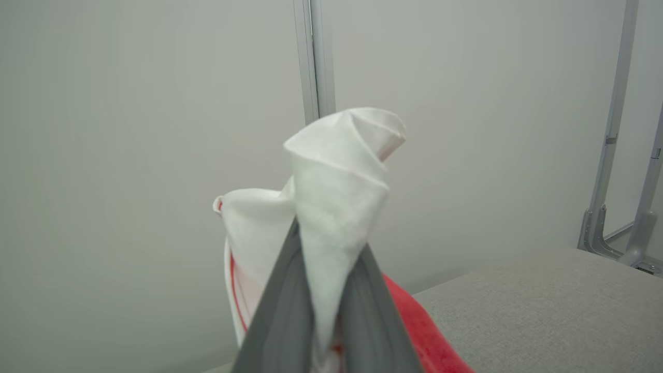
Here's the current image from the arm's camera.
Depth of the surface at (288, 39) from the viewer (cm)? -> 48.4 cm
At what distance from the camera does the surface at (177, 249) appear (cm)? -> 50.4 cm
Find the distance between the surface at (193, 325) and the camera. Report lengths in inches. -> 21.7 in
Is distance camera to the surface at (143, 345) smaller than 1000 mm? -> yes
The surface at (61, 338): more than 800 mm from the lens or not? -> no
